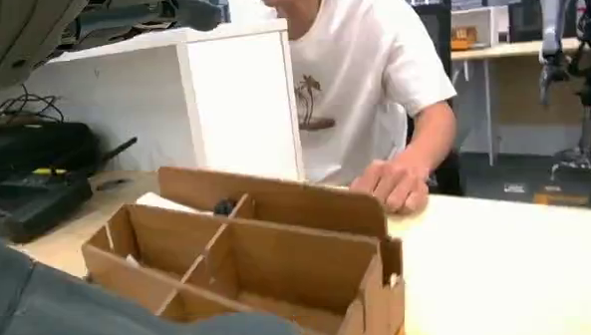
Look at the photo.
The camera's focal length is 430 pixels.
Question: How far apart are the point at (x=282, y=239) and the spot at (x=245, y=271) in real space, point to point, in cm? A rough figure will do. Just the number.
Answer: 4

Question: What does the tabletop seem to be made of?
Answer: Light wood

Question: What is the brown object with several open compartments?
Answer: A desk organizer

Question: For this image, is the camera closer to the spot at (x=245, y=271) or not, when compared with the point at (x=353, y=28)?
Answer: Yes.

Question: Along the viewing direction, how far away is the point at (x=358, y=211), in cm? A rough figure will do. Just the number.
Answer: 25

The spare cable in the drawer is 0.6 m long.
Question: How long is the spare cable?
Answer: 0.6 m

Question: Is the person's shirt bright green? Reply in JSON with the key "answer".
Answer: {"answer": "no"}

Question: Which is nearest the camera out of the point at (x=554, y=60) and the point at (x=209, y=304)?
Answer: point at (x=209, y=304)

